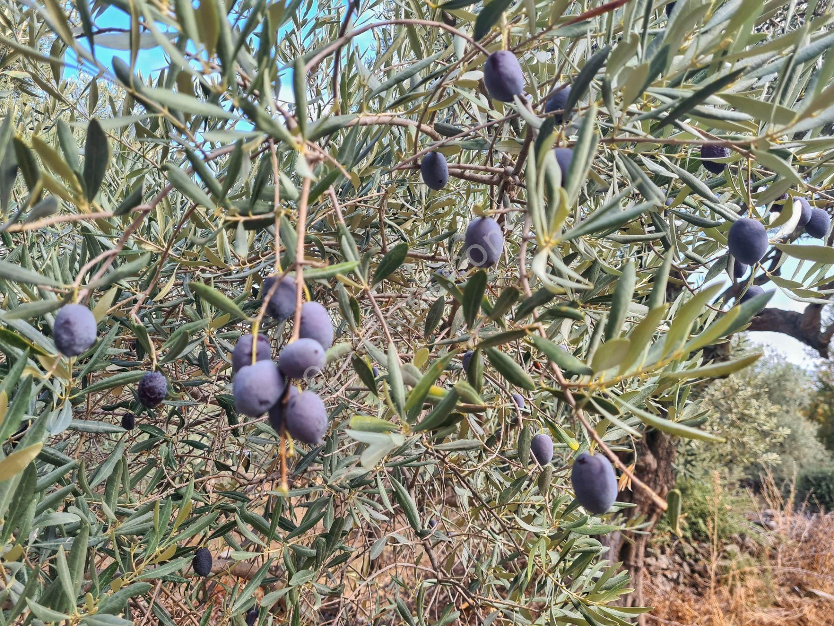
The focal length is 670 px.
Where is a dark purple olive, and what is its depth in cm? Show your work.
Position in the image: (594, 482)
Opposite edges: (585, 452), (602, 512)
Size in pixels = sqrt((602 - 585)^2 + (512 - 452)^2) = 62 px
Real size: about 2.5 cm
Distance from the camera = focal length * real size / size in pixels = 670 * 2.5 / 62 = 27.0 cm
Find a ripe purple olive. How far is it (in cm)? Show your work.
Position in the image: (257, 388)
Opposite edges: (240, 412), (274, 361)
Size in pixels = sqrt((274 - 240)^2 + (412 - 361)^2) = 61 px
Real size: about 2.0 cm
Distance from the camera = focal length * real size / size in pixels = 670 * 2.0 / 61 = 22.0 cm
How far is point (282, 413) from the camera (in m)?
0.228
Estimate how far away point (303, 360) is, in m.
0.217
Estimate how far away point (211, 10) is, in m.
0.226
